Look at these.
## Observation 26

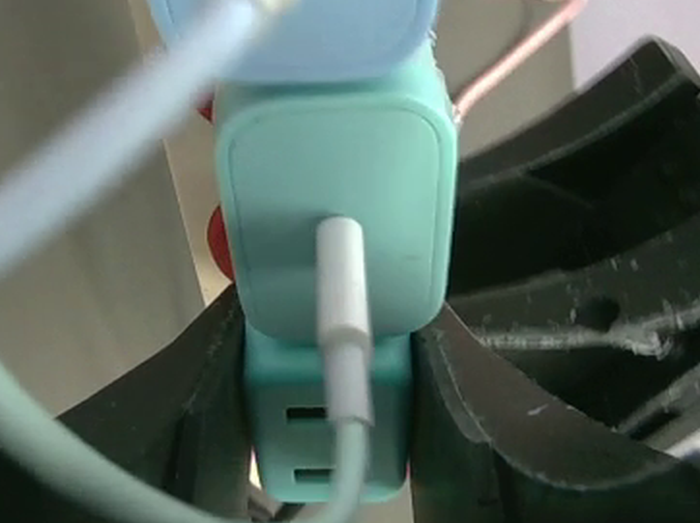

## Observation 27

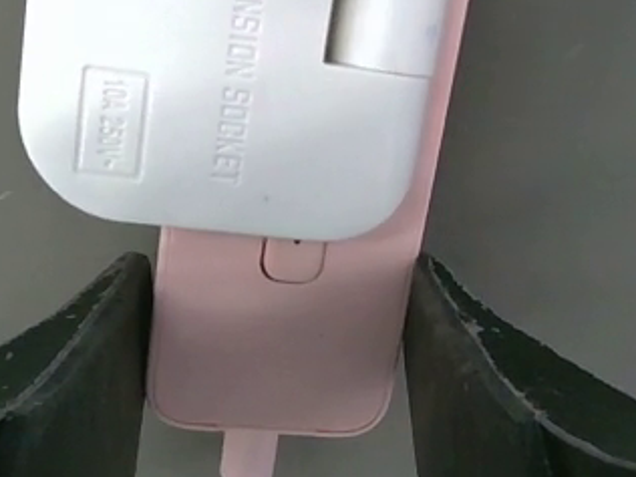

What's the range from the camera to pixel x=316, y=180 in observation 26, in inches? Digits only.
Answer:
3.8
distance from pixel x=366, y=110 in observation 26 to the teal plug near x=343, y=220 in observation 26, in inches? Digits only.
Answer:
0.7
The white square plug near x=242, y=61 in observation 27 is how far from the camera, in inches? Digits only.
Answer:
4.3
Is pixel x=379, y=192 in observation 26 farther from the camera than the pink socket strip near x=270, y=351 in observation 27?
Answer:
no
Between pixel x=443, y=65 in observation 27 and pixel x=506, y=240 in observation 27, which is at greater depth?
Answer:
pixel x=506, y=240 in observation 27
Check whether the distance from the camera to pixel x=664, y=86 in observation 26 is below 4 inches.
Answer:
no
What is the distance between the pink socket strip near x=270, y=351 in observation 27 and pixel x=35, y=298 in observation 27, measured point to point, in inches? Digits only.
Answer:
2.1
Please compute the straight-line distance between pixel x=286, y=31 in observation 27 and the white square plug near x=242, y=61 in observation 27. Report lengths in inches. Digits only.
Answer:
0.3
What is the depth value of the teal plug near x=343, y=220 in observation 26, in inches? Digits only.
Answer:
4.0
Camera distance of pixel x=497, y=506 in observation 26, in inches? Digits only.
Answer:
2.7
